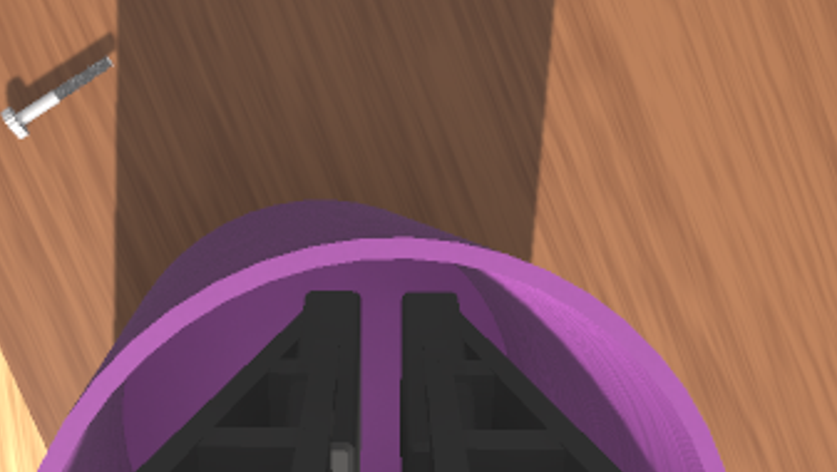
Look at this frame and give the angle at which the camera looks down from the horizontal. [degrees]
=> 78°
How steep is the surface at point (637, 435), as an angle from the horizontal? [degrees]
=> 90°
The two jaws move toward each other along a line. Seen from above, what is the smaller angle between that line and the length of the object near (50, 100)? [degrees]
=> 34°
